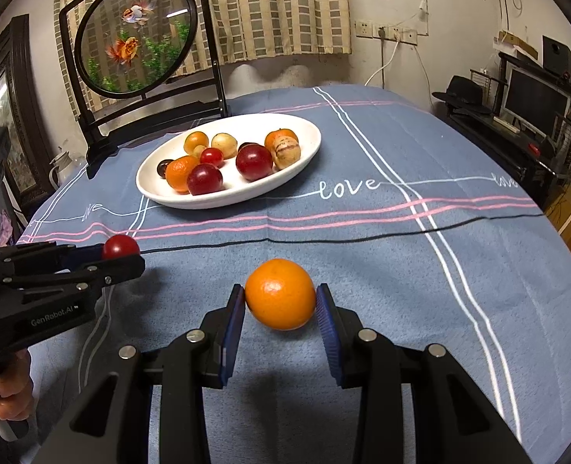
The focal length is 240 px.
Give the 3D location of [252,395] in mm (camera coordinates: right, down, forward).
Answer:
(-20, 99, 118)

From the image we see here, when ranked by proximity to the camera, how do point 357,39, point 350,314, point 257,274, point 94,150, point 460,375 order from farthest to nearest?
point 357,39 → point 94,150 → point 257,274 → point 350,314 → point 460,375

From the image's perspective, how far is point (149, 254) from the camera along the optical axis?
210mm

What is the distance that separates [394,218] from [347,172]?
0.281ft

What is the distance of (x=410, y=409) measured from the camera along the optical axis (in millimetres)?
97

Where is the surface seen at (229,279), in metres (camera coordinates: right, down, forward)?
(-0.045, 0.038, 0.186)

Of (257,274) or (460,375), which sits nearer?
(460,375)

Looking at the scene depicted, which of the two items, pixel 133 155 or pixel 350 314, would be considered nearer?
pixel 350 314

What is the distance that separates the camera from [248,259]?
7.52 inches

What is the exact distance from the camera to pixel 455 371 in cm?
5.2

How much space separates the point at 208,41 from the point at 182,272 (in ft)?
1.423

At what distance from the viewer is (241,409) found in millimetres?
111

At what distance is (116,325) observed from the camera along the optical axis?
15.5 cm

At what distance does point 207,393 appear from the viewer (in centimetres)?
11.9

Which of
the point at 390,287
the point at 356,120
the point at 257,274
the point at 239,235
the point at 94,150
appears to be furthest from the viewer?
the point at 94,150

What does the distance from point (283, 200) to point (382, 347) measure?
0.647ft

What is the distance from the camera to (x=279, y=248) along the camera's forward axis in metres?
0.193

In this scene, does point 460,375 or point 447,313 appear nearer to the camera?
point 460,375

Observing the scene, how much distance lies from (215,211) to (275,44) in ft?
3.031

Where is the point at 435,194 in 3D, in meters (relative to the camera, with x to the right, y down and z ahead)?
(0.160, -0.039, 0.214)

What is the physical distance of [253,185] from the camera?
0.210 m

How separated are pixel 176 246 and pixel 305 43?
2.990ft

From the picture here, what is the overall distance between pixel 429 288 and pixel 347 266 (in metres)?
0.068
